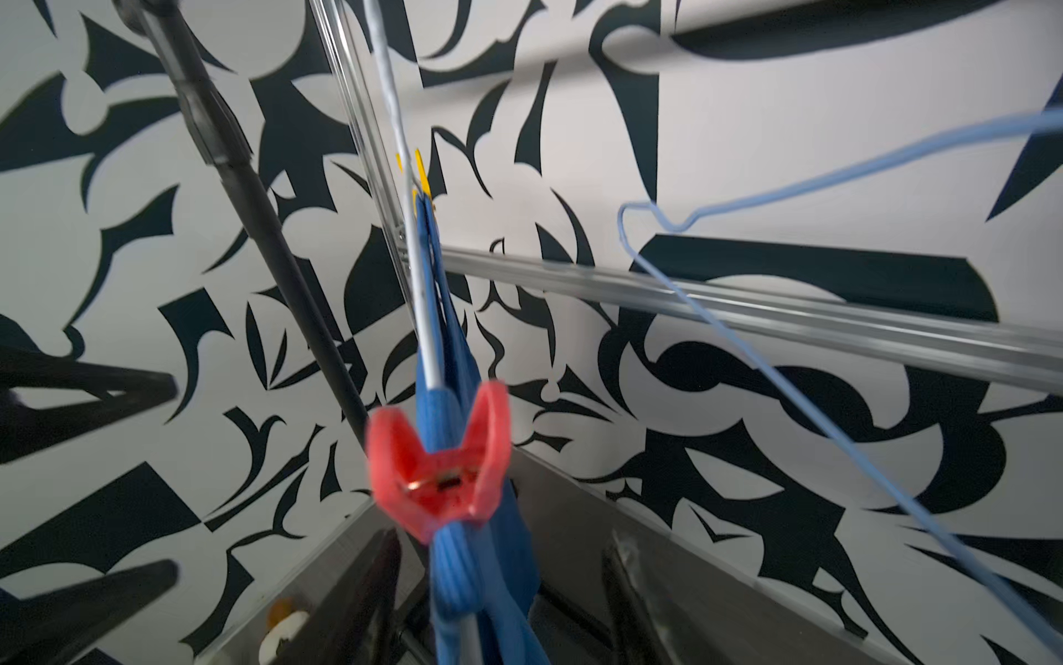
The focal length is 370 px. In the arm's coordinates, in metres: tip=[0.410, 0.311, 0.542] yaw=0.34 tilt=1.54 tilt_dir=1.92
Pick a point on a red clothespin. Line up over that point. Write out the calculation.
Red clothespin: pixel (407, 488)
Going straight down, the gripper lands at: (514, 547)
Offset right in the image ~ -0.016 m
Offset up in the image ~ -0.007 m, ignoring height (the point only appears above the landing spot because of the viewpoint)
Image right, in the arm's axes = (cos(yaw), sin(yaw)) = (cos(0.34), sin(0.34)) = (0.943, 0.333)
Image up, in the arm's axes = (-sin(yaw), cos(yaw)) = (-0.333, 0.943)
Move = offset right * image right + offset up * image up = -0.016 * (0.943, 0.333) + (-0.007) * (-0.333, 0.943) = (-0.013, -0.012) m
Target = tip + move = (0.410, 0.311) + (-0.013, -0.012) = (0.397, 0.299) m
Distance to move = sqrt((-0.013)**2 + (-0.012)**2) = 0.018 m
Already lined up (within 0.02 m)? 0.018 < 0.02, so yes
